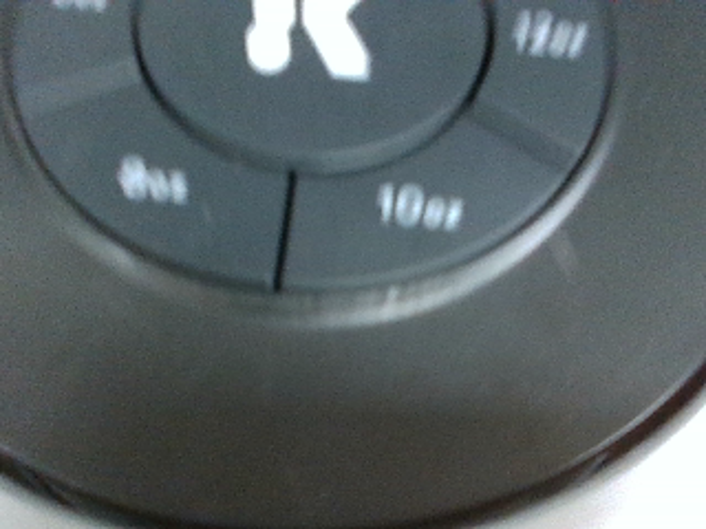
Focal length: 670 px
Q: Please compute the straight-line distance between the spot at 669,448 and the spot at 612,371. Give it in cm.
A: A straight line from the spot at 669,448 to the spot at 612,371 would be 0.8 cm long.
Q: dist the spot at 645,474 to the spot at 490,413? Give it in cm.
A: The 3D distance between the spot at 645,474 and the spot at 490,413 comes to 1.4 cm.
Q: Less than 13 cm from the camera: is that where the spot at 499,139 is?
A: Yep
